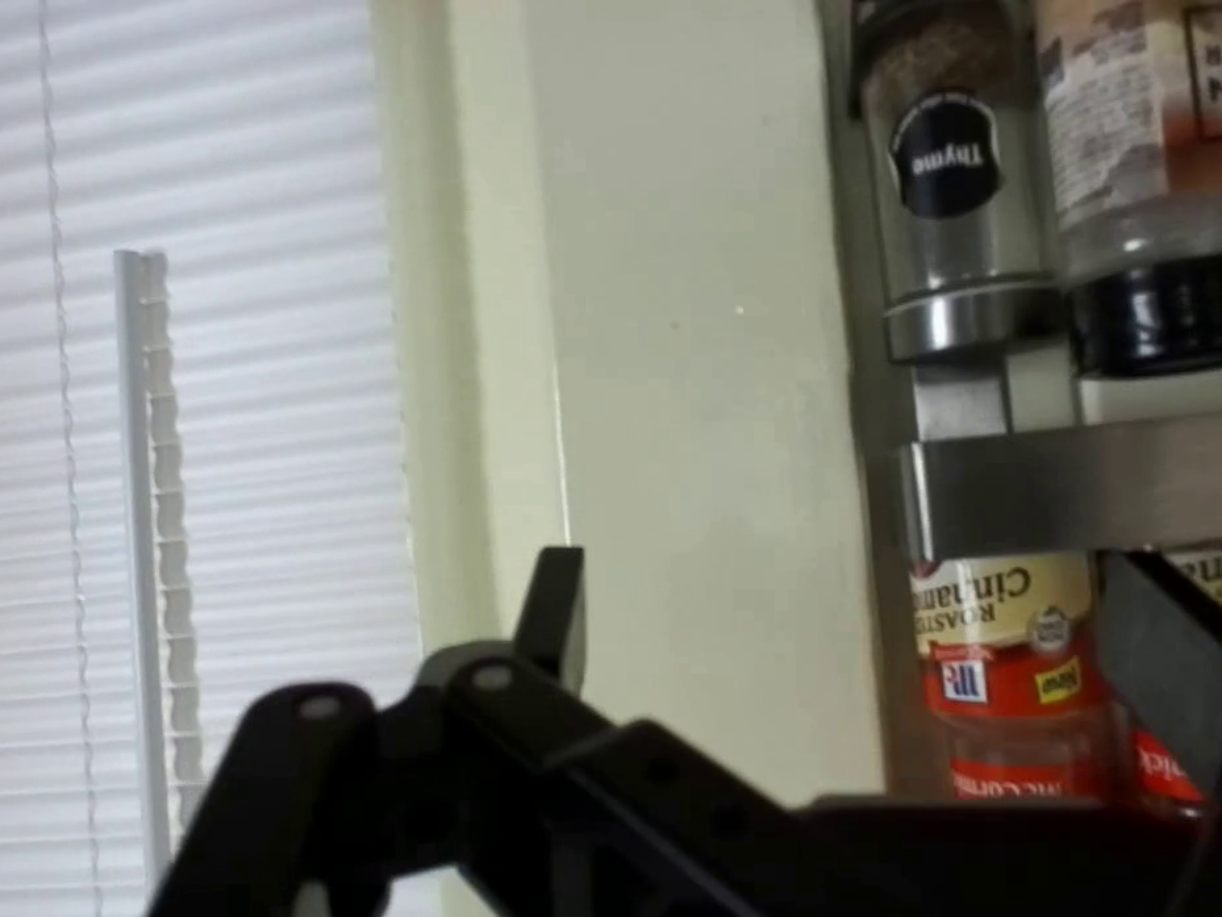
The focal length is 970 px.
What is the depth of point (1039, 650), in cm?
22.2
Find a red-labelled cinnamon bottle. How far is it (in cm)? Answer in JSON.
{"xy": [1012, 670], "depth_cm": 22.3}
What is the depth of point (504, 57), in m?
0.410
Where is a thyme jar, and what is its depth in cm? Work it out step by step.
Position in the image: (951, 173)
Opposite edges: (873, 184), (1041, 164)
Size in pixels = sqrt((1041 - 873)^2 + (184 - 164)^2) = 169 px
Actual size ≈ 3.9 cm
Depth = focal length * actual size / size in pixels = 970 * 3.9 / 169 = 22.4 cm
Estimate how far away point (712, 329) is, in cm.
26.6
